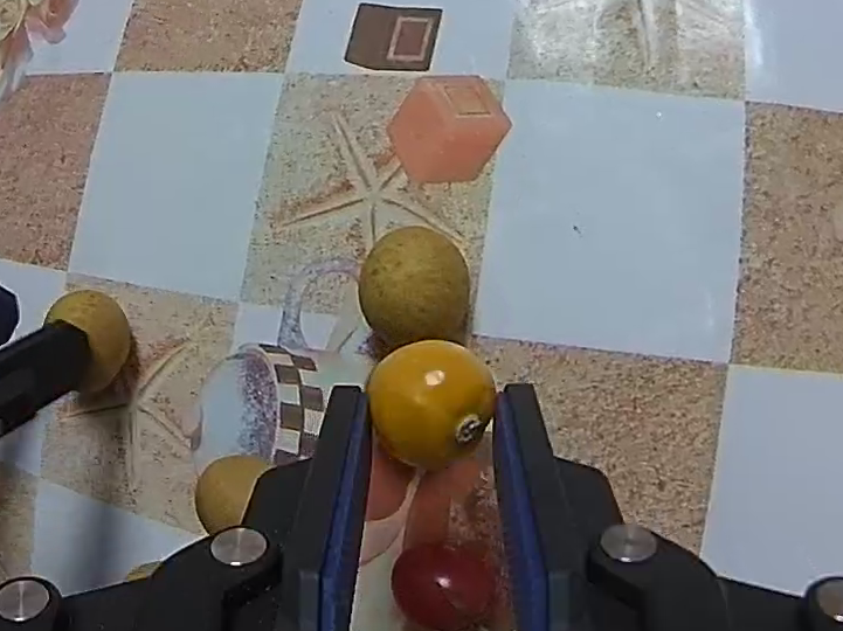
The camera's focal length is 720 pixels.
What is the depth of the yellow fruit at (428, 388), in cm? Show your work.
Actual size ~ 2.1 cm
Edges: (411, 343), (455, 460)
Size in the image = sqrt((455 - 411)**2 + (460 - 343)**2) = 125 px
Distance = focal length * actual size / size in the image = 720 * 2.1 / 125 = 12.1 cm
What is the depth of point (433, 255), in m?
0.16
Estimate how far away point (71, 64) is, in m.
0.22
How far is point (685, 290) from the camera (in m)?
0.16
